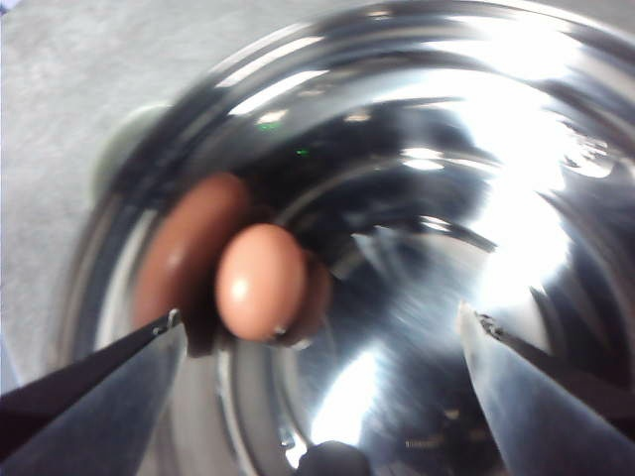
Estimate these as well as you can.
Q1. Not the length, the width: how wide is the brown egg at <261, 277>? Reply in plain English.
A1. About 4.4 cm across.

